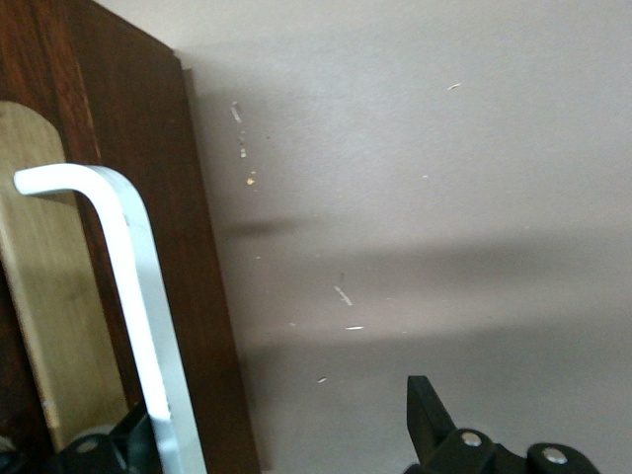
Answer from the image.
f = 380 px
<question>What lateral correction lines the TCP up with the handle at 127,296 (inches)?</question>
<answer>1.9 in to the left.</answer>
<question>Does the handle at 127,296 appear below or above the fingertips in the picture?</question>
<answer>Above.</answer>
